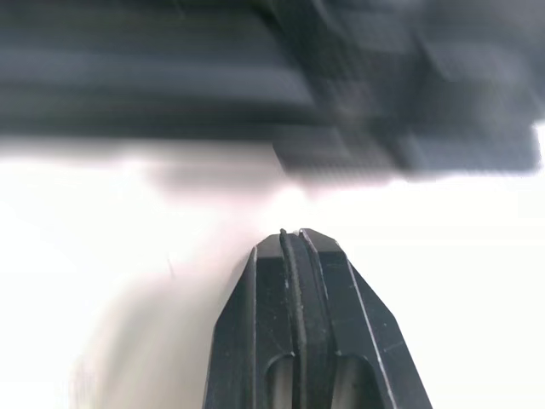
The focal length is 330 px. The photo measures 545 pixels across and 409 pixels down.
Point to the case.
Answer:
[255,68]

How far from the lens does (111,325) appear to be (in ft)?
0.291

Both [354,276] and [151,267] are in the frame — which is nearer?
[354,276]

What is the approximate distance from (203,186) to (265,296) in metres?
0.049

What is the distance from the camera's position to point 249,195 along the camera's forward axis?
0.102m

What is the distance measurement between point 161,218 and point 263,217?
0.100 ft

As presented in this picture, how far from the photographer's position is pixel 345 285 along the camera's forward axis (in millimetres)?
68

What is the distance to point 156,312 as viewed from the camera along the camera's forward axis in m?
0.092

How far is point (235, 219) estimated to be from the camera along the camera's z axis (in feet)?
0.340

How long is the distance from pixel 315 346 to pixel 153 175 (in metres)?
0.070

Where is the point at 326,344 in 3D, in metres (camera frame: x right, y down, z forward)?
(0.009, 0.024, 0.059)

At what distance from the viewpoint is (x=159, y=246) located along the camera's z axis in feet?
0.319

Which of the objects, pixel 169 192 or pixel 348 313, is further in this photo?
pixel 169 192

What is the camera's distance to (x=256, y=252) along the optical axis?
0.076 m

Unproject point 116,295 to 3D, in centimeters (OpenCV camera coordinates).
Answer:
(-4.4, 2.4, 9.1)

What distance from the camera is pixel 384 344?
60mm

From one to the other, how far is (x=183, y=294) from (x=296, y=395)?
0.157 ft
